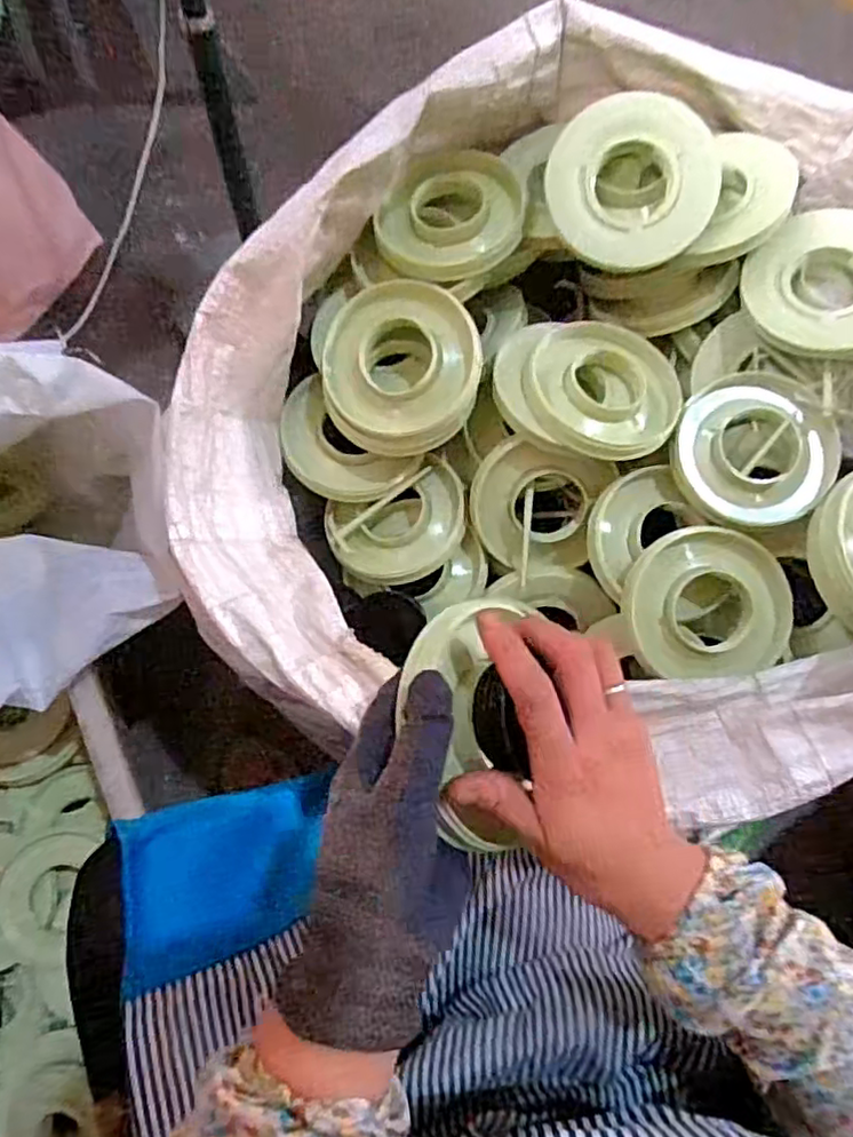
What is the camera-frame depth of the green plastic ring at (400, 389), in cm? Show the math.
Opposite edges: (401, 279), (401, 457)
Actual size across the line of sight ≈ 14.9 cm
Size in the image = 457 − 279 = 178 px
Focal length ≈ 720 px
Distance = focal length × actual size / size in the image = 720 × 14.9 / 178 = 60.3 cm
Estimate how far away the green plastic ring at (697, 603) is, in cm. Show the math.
Opposite edges: (621, 603), (793, 603)
Actual size across the line of sight ≈ 13.9 cm
Size in the image = 793 − 621 = 172 px
Distance = focal length × actual size / size in the image = 720 × 13.9 / 172 = 58.2 cm
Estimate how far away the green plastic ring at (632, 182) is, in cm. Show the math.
Opposite edges: (632, 91), (632, 273)
Actual size across the line of sight ≈ 14.4 cm
Size in the image = 273 − 91 = 182 px
Distance = focal length × actual size / size in the image = 720 × 14.4 / 182 = 57.0 cm
